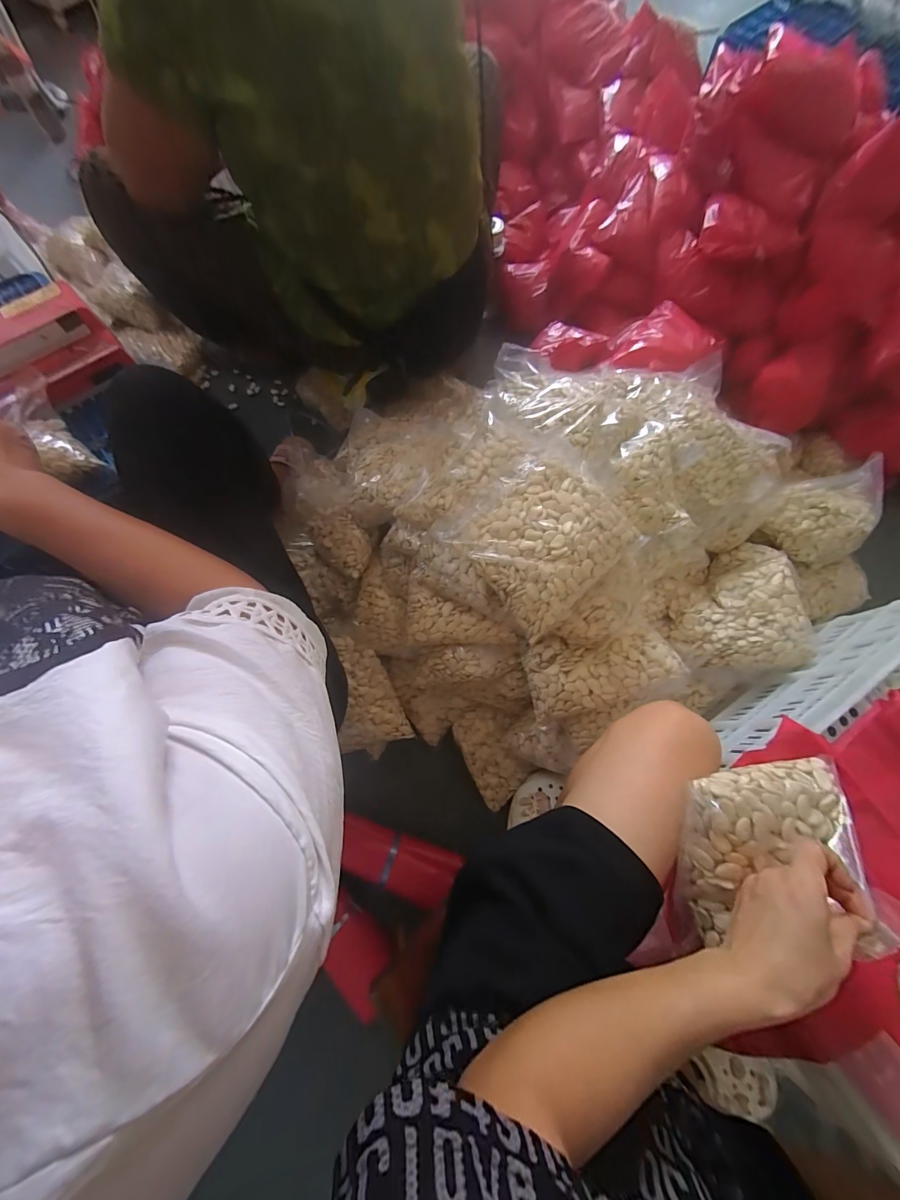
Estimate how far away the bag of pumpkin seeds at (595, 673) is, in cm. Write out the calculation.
Endpoints: (527, 683), (680, 657)
Actual size ≈ 24.2 cm
Apparent size = √((680 - 527)² + (683 - 657)²) = 155 px
Focal length ≈ 380 px
Distance from the camera = focal length × actual size / apparent size = 380 × 24.2 / 155 = 59.3 cm
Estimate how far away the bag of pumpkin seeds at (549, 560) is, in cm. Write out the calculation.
Endpoints: (432, 549), (639, 549)
Actual size ≈ 29.5 cm
Apparent size = 639 - 432 = 207 px
Distance from the camera = focal length × actual size / apparent size = 380 × 29.5 / 207 = 54.2 cm
